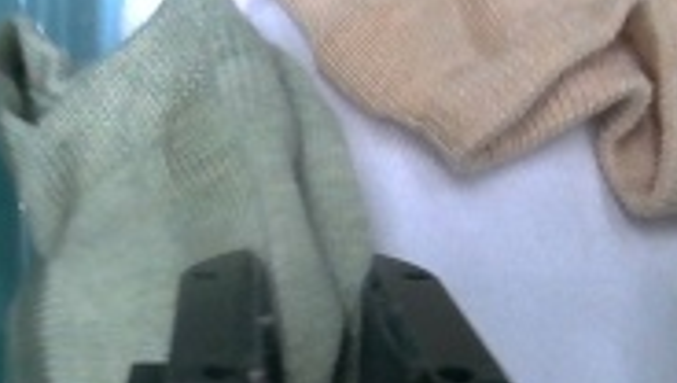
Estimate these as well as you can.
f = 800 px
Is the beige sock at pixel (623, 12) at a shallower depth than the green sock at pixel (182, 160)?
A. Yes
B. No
B. No
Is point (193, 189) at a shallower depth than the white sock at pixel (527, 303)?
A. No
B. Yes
B. Yes
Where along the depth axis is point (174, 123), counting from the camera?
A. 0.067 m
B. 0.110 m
B. 0.110 m
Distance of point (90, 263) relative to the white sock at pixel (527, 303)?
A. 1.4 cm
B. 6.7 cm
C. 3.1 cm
B. 6.7 cm
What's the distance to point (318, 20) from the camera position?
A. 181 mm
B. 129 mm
B. 129 mm
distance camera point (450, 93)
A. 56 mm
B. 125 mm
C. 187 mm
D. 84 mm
B. 125 mm
